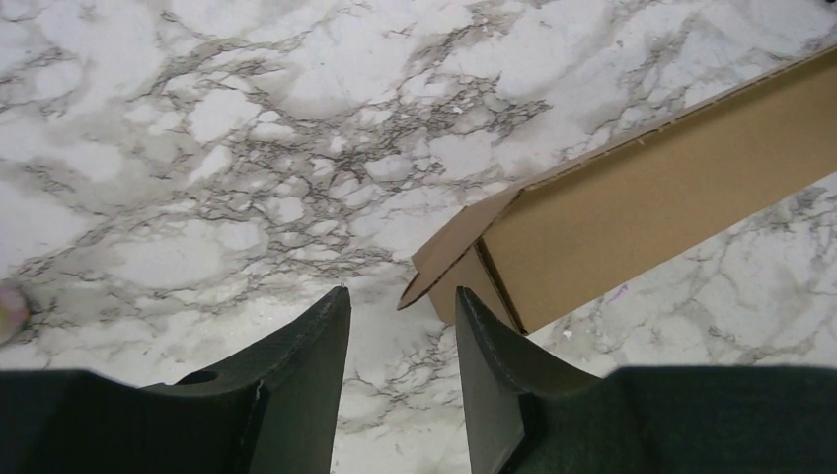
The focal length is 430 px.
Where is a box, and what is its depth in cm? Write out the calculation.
Location: (553, 241)
Edge pixels: (603, 147), (657, 264)
Size in pixels = √((657 - 603)² + (264 - 147)²) = 129 px
Real size ≈ 5.9 cm
Distance = focal length × real size / size in pixels = 430 × 5.9 / 129 = 19.7 cm
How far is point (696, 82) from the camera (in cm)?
43.0
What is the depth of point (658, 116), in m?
0.418
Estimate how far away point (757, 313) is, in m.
0.410
